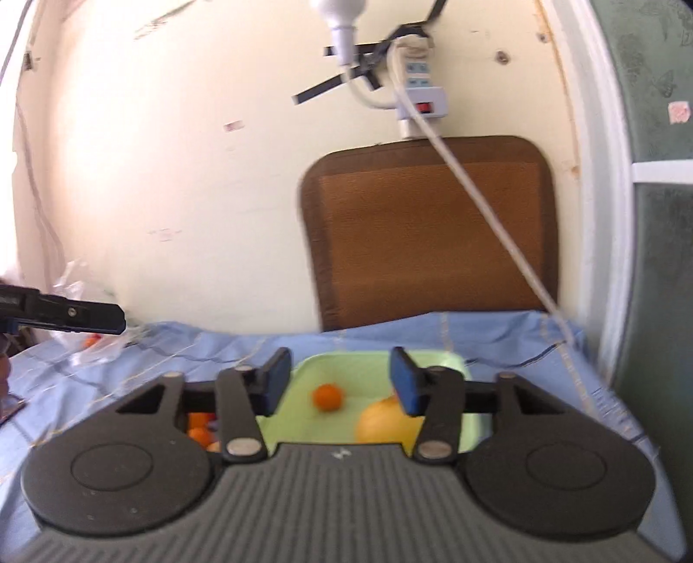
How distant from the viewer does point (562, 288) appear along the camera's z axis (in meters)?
0.423

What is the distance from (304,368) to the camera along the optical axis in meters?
0.341

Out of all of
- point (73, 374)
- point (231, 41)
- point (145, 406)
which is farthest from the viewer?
point (231, 41)

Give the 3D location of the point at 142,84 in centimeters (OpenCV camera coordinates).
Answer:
(-43.6, -43.3, 52.5)

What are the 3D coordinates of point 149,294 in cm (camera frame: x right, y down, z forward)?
(-43.1, 3.6, 64.7)

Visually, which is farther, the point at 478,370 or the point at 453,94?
the point at 453,94

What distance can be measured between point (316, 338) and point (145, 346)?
354 millimetres

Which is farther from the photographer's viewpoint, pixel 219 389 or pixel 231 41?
pixel 231 41

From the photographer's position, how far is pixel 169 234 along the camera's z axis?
23.28 inches

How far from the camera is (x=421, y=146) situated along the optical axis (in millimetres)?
413

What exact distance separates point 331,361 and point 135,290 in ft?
1.840

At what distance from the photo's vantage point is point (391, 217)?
453mm

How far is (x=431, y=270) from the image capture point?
1.512 feet

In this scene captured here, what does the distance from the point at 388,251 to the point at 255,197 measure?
0.793ft

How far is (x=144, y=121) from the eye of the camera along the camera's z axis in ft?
1.787

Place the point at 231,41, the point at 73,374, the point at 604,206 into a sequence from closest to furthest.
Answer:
the point at 604,206
the point at 73,374
the point at 231,41

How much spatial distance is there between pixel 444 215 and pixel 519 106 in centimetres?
21.9

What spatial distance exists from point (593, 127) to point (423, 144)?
26.7cm

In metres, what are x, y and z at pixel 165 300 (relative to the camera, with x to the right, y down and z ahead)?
(-0.378, 0.048, 0.636)

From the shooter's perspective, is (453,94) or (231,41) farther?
(231,41)

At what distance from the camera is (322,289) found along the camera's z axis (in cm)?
51.4

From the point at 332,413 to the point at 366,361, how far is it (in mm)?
70

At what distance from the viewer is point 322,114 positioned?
464mm
